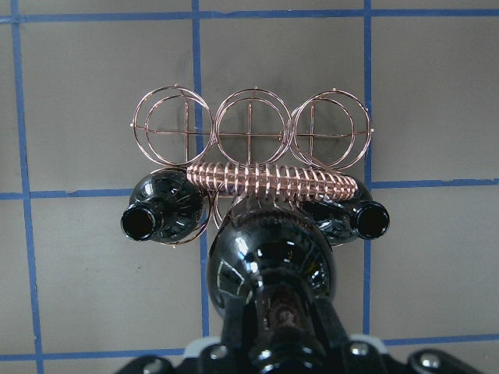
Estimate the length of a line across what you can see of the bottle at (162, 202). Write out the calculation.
Physical size ≈ 7.3 cm
Edge pixels: (158, 242), (166, 168)
Size in the image = sqrt((166 - 158)^2 + (242 - 168)^2) = 74 px
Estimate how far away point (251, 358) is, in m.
0.11
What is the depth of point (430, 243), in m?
0.53
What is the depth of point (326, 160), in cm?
51.3
